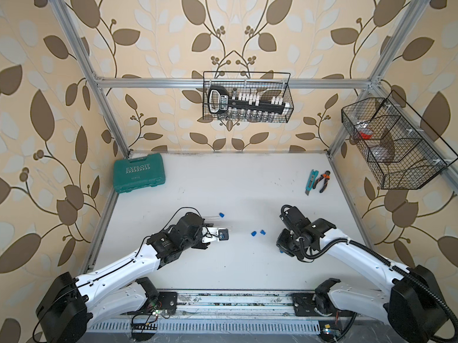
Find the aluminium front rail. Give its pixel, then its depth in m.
(196, 304), 0.766 m
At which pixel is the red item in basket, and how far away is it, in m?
(366, 133), 0.820 m
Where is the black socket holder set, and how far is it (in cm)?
(219, 101), 86.3 cm
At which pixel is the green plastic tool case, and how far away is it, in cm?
(132, 173), 107.4 cm
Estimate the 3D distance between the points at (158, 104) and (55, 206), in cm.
60.3
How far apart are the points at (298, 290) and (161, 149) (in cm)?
96.4
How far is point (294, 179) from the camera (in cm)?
111.0
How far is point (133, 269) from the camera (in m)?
0.499
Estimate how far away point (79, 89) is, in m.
0.862
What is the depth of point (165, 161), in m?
1.215
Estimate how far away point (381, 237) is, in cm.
90.1
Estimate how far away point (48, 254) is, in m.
0.708
